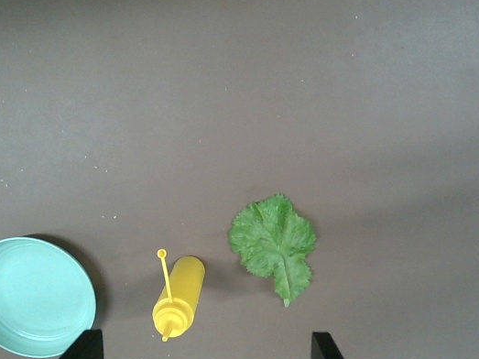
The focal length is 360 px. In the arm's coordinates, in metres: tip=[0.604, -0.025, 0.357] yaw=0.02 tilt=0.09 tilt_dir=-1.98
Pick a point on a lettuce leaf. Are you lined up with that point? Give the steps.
Lettuce leaf: pixel (273, 239)
Where the gripper would land: (233, 204)
Error right in the picture ~ 0.058 m
Error up in the picture ~ -0.051 m
Picture right, in the arm's axes = (cos(yaw), sin(yaw)) = (cos(0.02), sin(0.02)) = (1.000, 0.020)
Picture up, in the arm's axes = (-sin(yaw), cos(yaw)) = (-0.020, 1.000)
Move = error right * picture right + error up * picture up = 0.058 * (1.000, 0.020) + (-0.051) * (-0.020, 1.000) = (0.059, -0.050) m
New position = tip + move = (0.604, -0.025) + (0.059, -0.050) = (0.663, -0.075) m
Distance to move = sqrt(0.059**2 + (-0.050)**2) = 0.077 m
Lined up (within 0.02 m)? 0.077 >= 0.02, so no
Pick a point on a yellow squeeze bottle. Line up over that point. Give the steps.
Yellow squeeze bottle: pixel (173, 312)
Where the gripper would land: (233, 204)
Error right in the picture ~ -0.063 m
Error up in the picture ~ -0.096 m
Picture right, in the arm's axes = (cos(yaw), sin(yaw)) = (cos(0.02), sin(0.02)) = (1.000, 0.020)
Picture up, in the arm's axes = (-sin(yaw), cos(yaw)) = (-0.020, 1.000)
Move = error right * picture right + error up * picture up = -0.063 * (1.000, 0.020) + (-0.096) * (-0.020, 1.000) = (-0.061, -0.097) m
New position = tip + move = (0.604, -0.025) + (-0.061, -0.097) = (0.543, -0.122) m
Distance to move = sqrt((-0.061)**2 + (-0.097)**2) = 0.115 m
Already lined up (within 0.02 m)? 0.115 >= 0.02, so no
